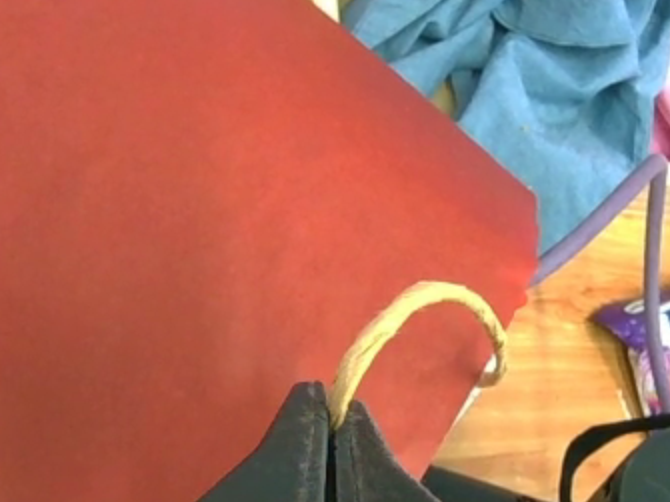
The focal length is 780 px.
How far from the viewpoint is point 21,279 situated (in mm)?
204

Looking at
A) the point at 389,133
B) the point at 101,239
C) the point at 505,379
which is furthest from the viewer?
the point at 505,379

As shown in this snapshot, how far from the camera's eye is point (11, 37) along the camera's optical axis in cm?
23.1

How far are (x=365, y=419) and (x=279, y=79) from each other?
15.3 cm

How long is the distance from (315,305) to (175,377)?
0.136 feet

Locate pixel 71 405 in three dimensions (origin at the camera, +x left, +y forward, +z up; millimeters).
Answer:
(66, 193, -39)

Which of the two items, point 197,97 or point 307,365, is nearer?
point 307,365

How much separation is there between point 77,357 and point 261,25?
131 millimetres

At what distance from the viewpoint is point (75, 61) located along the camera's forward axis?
235 mm

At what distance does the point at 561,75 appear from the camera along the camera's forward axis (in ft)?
1.585

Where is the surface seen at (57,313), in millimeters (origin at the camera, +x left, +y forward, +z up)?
(72, 202, -16)

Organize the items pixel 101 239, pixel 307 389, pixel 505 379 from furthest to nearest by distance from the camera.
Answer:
pixel 505 379
pixel 101 239
pixel 307 389

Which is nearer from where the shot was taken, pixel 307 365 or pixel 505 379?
pixel 307 365

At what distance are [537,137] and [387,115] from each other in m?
0.200

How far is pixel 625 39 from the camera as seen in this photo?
0.481 metres

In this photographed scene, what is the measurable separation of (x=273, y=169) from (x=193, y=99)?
33 mm

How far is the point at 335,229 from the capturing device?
8.81 inches

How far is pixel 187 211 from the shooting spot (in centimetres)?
22.1

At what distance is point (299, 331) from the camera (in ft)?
0.678

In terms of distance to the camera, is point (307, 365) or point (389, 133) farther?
point (389, 133)

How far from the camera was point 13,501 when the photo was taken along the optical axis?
17.9 cm

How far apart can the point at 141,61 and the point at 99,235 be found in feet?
0.197

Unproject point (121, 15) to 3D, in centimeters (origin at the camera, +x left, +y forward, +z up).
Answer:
(6.6, 24.8, 7.3)
